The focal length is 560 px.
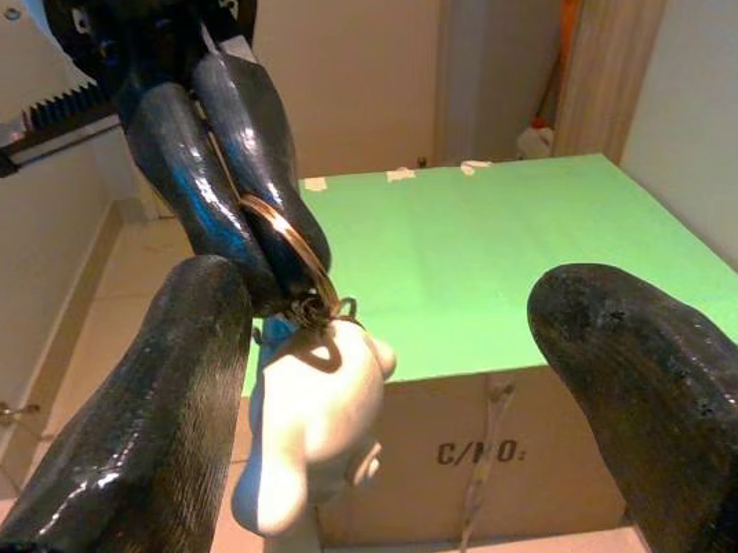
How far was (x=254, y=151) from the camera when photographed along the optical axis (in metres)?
0.110

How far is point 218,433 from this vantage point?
79mm

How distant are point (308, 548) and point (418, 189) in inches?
24.12

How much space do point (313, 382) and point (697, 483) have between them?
0.063 meters

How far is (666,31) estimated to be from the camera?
80.3 centimetres

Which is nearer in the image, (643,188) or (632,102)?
(643,188)

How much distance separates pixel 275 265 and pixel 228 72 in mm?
49

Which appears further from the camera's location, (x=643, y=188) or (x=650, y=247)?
(x=643, y=188)

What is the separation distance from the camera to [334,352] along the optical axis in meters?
0.104

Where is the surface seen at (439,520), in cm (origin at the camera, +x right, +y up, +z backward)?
(11.0, -38.4, -87.1)

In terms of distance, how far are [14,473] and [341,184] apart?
0.788m

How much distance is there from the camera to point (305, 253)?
3.98 inches

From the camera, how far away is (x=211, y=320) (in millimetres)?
77

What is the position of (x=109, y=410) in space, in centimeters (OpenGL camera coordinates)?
(-2.9, -1.5, -6.2)

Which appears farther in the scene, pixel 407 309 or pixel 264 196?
pixel 407 309

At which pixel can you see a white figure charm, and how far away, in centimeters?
(313, 421), 10.2 centimeters

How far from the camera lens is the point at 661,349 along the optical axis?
70 millimetres

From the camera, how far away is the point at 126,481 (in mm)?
56
